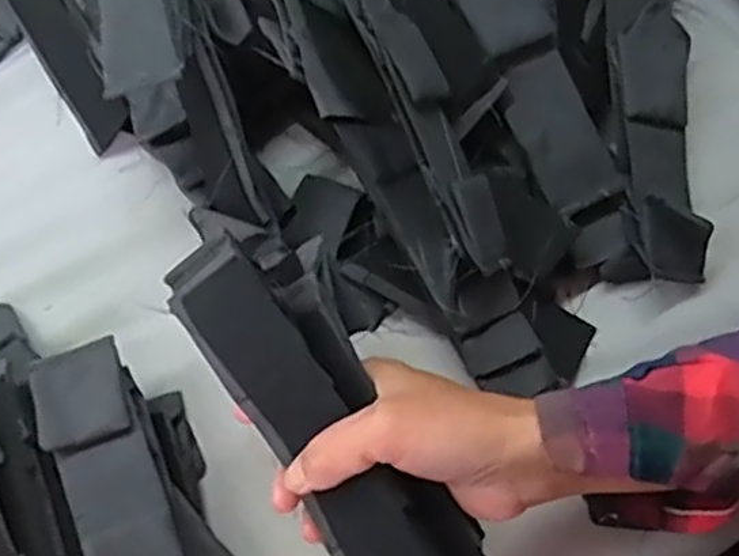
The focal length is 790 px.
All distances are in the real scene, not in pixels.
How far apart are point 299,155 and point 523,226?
0.150 m

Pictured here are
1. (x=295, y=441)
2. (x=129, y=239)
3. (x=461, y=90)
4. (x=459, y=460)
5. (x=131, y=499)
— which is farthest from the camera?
(x=129, y=239)

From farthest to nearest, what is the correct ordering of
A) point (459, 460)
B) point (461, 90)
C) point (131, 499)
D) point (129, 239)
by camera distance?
1. point (129, 239)
2. point (461, 90)
3. point (131, 499)
4. point (459, 460)

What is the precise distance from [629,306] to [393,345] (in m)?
0.144

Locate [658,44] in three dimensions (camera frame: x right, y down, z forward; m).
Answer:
(0.178, -0.144, 0.481)

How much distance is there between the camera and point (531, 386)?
1.438ft

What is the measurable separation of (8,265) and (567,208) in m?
0.350

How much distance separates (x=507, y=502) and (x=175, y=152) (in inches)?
11.54

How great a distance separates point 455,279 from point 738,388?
0.162 meters

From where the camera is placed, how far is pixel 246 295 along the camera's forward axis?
355 mm

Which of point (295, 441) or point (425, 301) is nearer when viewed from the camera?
point (295, 441)

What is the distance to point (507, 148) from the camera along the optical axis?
47.7 centimetres

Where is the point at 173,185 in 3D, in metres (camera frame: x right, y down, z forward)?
(-0.120, -0.056, 0.509)

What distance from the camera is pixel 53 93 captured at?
549 mm

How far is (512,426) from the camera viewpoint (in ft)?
1.078

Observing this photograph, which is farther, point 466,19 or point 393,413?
point 466,19

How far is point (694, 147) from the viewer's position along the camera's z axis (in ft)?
1.548

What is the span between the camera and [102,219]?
521 mm

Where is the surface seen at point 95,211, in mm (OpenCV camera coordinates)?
(-172, -41, 524)

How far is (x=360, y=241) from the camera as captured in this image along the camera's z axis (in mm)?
467

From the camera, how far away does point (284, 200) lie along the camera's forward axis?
48.8 centimetres

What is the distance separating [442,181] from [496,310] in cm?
8.0

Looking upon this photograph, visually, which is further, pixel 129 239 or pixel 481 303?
pixel 129 239
